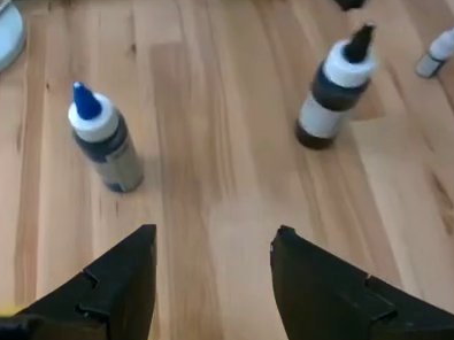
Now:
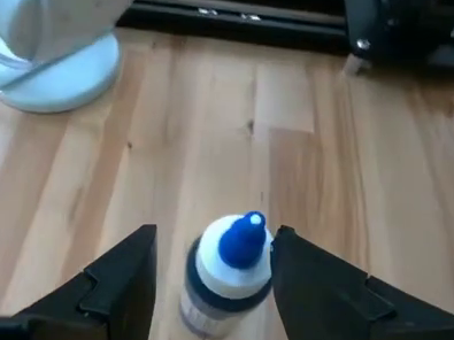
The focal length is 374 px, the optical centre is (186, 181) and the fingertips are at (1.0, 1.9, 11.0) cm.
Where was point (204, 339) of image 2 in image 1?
[121, 193]
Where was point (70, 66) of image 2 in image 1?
out of view
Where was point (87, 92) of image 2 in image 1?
[7, 56]
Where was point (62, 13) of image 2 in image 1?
out of view
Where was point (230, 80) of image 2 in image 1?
[113, 18]
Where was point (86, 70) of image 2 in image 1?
[1, 39]
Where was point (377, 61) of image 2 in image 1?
out of view
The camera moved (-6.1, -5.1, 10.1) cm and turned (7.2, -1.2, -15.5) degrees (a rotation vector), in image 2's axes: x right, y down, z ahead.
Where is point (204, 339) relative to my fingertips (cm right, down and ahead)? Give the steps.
Match in image 1: (121, 193)
Lens distortion: small
With the camera's turn undone = (121, 193) rotated by (-7.2, 1.2, 15.5) degrees = (121, 223)
Parallax in y = 223 − 339 = -116 px
Pixels from centre = 223 − 181 = 42 px
Depth = (focal length × move down − pixels from centre × move ahead) / parallax = (374 × (-5.1) − 42 × 10.1) / (-116) = (-1907.4 − 424.2) / (-116) = -2331.6 / (-116) = 20.1 cm
Right of the camera = (x − centre x) × depth / focal length = (204 − 186) × 20.1 / 374 = 1.0 cm
Down from the camera = (y − centre y) × depth / focal length = (339 − 181) × 20.1 / 374 = 8.5 cm
From the fingertips = (right, down, depth) − fingertips = (1.0, 8.5, 20.1) − (1.0, 1.9, 11.0) = (0.0, 6.6, 9.1) cm
Between the fingers? no
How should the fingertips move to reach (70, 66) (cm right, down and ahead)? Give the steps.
Match in image 1: out of view, so can't triangulate
Depth ≈ 28.2 cm
Right of the camera = (x − centre x) × depth / focal length = (70 − 186) × 28.2 / 374 = -8.7 cm
Down from the camera = (y − centre y) × depth / focal length = (66 − 181) × 28.2 / 374 = -8.7 cm
From the fingertips = (right, down, depth) − fingertips = (-8.7, -8.7, 28.2) − (1.0, 1.9, 11.0) = (-9.7, -10.6, 17.2) cm
Between the fingers? no
